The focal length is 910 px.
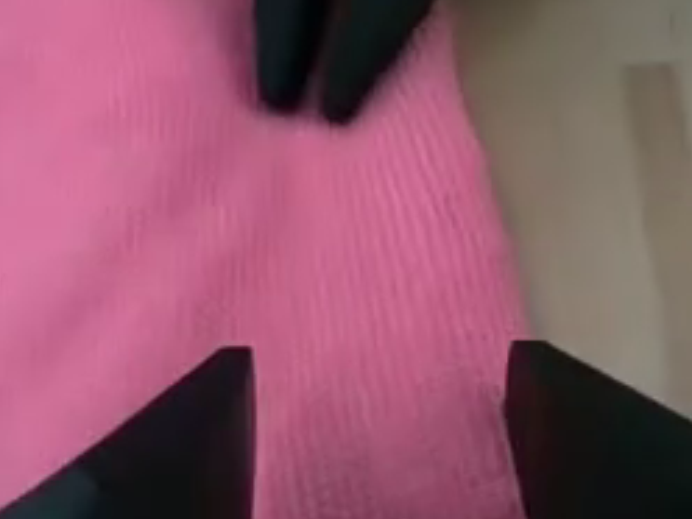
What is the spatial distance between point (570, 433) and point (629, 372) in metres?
0.05

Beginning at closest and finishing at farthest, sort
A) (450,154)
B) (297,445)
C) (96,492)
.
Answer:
(96,492), (297,445), (450,154)

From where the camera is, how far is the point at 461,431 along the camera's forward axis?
0.431 feet

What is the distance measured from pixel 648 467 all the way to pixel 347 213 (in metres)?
0.09

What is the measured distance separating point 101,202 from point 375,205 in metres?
0.05

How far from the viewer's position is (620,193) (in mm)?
148

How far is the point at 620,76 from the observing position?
15.9 centimetres

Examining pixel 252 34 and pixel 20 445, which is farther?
pixel 252 34

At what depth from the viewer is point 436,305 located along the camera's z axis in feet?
0.47

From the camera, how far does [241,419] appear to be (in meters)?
0.09

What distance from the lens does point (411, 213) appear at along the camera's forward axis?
0.15 meters

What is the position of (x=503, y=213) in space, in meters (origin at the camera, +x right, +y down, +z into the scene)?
(0.025, -0.008, 0.149)

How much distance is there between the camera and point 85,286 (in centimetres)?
15.4

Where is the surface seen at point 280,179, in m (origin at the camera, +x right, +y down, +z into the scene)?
(-0.012, -0.014, 0.159)

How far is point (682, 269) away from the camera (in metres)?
0.14

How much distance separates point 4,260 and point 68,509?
10.4cm

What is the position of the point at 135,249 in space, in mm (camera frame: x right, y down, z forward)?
(-37, -2, 155)

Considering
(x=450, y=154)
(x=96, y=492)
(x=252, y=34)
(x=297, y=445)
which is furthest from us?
(x=252, y=34)

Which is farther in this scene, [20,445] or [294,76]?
[294,76]

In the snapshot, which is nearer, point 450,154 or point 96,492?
point 96,492

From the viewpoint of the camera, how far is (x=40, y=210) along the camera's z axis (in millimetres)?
163

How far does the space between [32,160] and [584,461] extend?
125mm

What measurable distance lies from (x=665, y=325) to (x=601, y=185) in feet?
0.08
